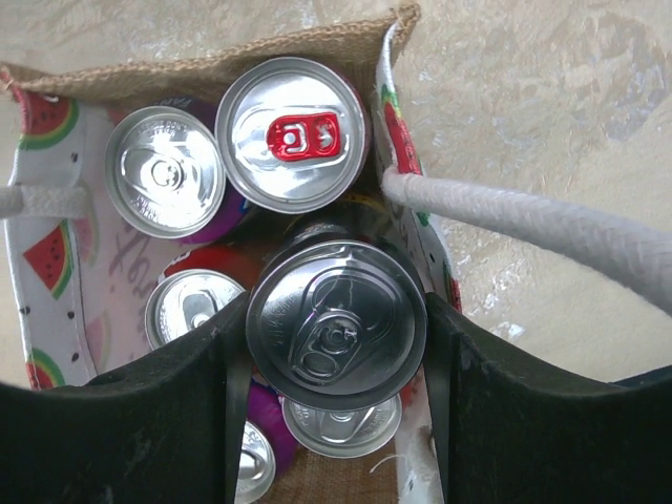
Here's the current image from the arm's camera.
What distance separates the purple can @ (165, 184) from the red-tabbed can @ (292, 134)? Roughly is fine. Tell me briefly.
Answer:
Close to 6 cm.
I need to know which of the purple can @ (165, 184) and the silver-topped beverage can @ (336, 315) is farther from the camera. Tell me briefly.
Answer:
The purple can is deeper.
Find the distance between the red-tabbed can @ (292, 134) and the camera. Roughly is fine. Tell me briefly.
Answer:
Depth: 14 cm.
